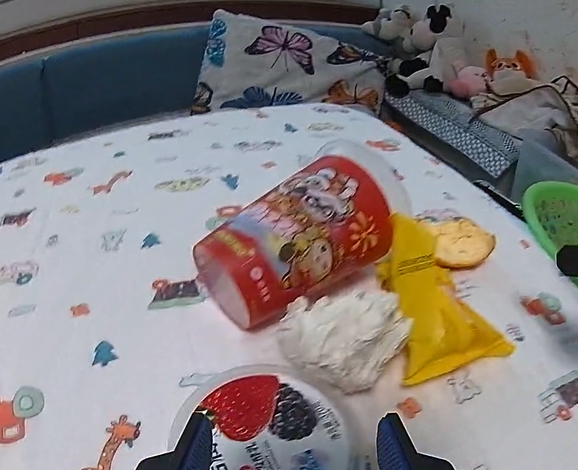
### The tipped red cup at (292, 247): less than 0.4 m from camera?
Yes.

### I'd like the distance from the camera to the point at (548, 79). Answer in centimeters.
Roughly 100.0 cm from the viewpoint.

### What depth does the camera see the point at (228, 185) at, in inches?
It's roughly 15.0 in from the lens.

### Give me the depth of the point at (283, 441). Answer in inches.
6.4 in from the camera.

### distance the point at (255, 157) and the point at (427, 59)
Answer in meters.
Just about 1.089 m.

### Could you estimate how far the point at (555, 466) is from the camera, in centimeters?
Estimated at 16.6 cm.

